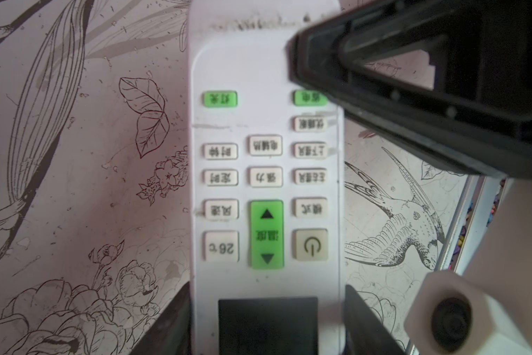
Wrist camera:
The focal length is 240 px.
From the wrist camera view, how far is the white remote control @ (265, 176) from the fingertips? (Unit: centimetres)
Answer:
Around 4.9 cm
